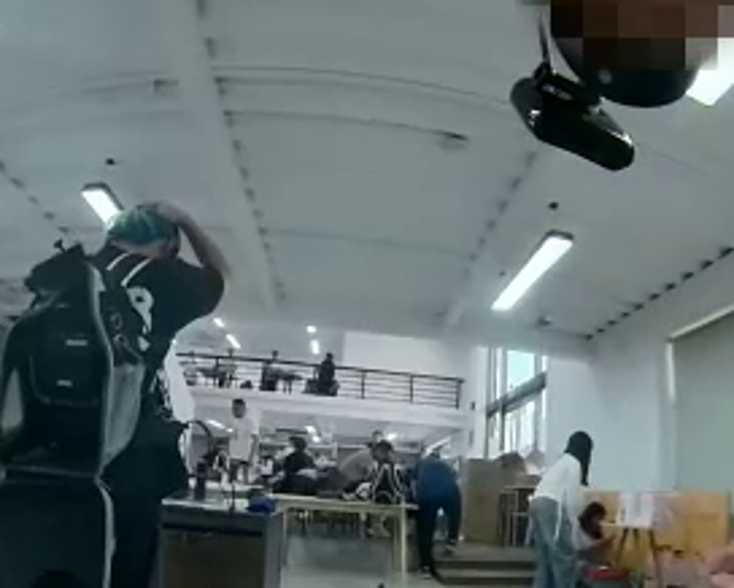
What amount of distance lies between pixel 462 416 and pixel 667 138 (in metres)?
3.688

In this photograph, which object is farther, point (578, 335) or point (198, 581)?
point (578, 335)

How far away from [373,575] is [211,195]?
3598 mm

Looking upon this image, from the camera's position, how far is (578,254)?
3.332 m

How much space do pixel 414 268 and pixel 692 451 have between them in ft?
10.390

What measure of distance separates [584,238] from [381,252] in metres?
1.693

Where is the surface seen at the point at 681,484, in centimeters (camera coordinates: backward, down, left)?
(-292.7, 159.1, -301.9)

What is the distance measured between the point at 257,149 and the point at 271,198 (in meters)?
0.505

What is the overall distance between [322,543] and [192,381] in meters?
2.756

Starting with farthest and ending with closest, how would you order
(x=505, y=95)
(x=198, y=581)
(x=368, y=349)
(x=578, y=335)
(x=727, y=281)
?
(x=368, y=349) → (x=578, y=335) → (x=727, y=281) → (x=505, y=95) → (x=198, y=581)

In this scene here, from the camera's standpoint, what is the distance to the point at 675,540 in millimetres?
2412

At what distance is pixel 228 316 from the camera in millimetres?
4585

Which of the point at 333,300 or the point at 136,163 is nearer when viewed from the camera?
the point at 136,163

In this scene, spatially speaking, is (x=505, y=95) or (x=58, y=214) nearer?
(x=505, y=95)

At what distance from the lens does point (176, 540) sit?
119.5cm

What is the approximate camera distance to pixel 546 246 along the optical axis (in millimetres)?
2748

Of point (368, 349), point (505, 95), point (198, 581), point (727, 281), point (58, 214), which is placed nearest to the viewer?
point (198, 581)

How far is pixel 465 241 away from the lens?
345.6 cm

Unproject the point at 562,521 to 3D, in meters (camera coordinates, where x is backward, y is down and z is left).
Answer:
(-2.630, 1.716, -1.563)

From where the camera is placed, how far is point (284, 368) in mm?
5306

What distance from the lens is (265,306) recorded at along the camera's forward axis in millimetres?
4623

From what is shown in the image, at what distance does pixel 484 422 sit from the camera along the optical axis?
15.648 feet

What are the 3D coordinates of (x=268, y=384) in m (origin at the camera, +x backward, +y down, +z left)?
(-5.086, 1.093, 1.261)
